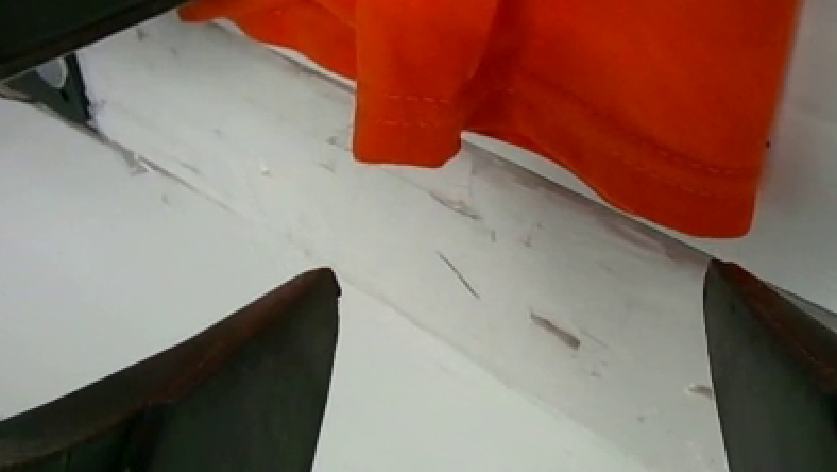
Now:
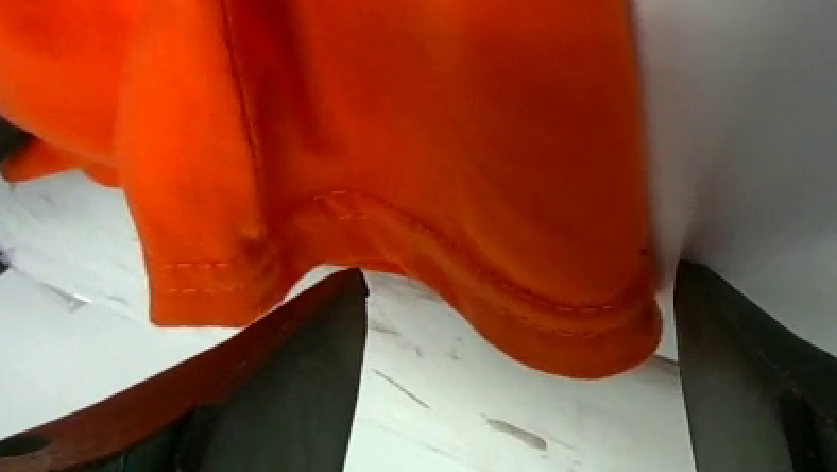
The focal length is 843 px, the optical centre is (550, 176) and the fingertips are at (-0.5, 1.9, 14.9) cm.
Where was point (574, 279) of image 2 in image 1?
[714, 140]
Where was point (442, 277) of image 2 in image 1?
[575, 143]
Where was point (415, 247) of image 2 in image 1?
[555, 119]
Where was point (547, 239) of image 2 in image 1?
[704, 102]
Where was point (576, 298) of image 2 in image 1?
[709, 158]
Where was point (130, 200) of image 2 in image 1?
[349, 45]
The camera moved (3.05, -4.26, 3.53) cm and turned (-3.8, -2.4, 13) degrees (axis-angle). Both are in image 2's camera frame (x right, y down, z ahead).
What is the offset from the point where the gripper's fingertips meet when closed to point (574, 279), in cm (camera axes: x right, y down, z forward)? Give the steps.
Match in image 1: (714, 140)
Lens distortion: small
With the camera's turn undone = (714, 140) rotated by (3.8, 2.4, -13) degrees = (733, 43)
Disparity in y = 43 - 279 = -236 px
Pixels from centre = 43 - 176 = -133 px
Depth = (focal length * move down - pixels from centre * move ahead) / disparity = (843 * (-4.26) - (-133) * 3.53) / (-236) = (-3591.18 - (-469.49)) / (-236) = -3121.69 / (-236) = 13.2 cm
Right of the camera = (x - centre x) * depth / focal length = (574 - 550) * 13.2 / 843 = 0.4 cm
Down from the camera = (y - centre y) * depth / focal length = (279 - 176) * 13.2 / 843 = 1.6 cm
Offset = (right, down, depth) - fingertips = (0.4, 1.6, 13.2) - (-0.5, 1.9, 14.9) = (0.9, -0.3, -1.7) cm
If I closed now, would that point be between the fingertips? maybe
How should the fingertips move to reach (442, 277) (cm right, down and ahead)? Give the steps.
Match in image 1: (575, 143)
Lens distortion: small
With the camera's turn undone = (575, 143) rotated by (3.8, 2.4, -13) degrees = (596, 78)
Disparity in y = 78 - 277 = -199 px
Pixels from centre = 78 - 176 = -98 px
Depth = (focal length * move down - pixels from centre * move ahead) / disparity = (843 * (-4.26) - (-98) * 3.53) / (-199) = (-3591.18 - (-345.94)) / (-199) = -3245.24 / (-199) = 16.3 cm
Right of the camera = (x - centre x) * depth / focal length = (442 - 550) * 16.3 / 843 = -2.1 cm
Down from the camera = (y - centre y) * depth / focal length = (277 - 176) * 16.3 / 843 = 2.0 cm
Offset = (right, down, depth) - fingertips = (-2.1, 2.0, 16.3) - (-0.5, 1.9, 14.9) = (-1.6, 0.1, 1.4) cm
If I closed now, would that point be between the fingertips? maybe
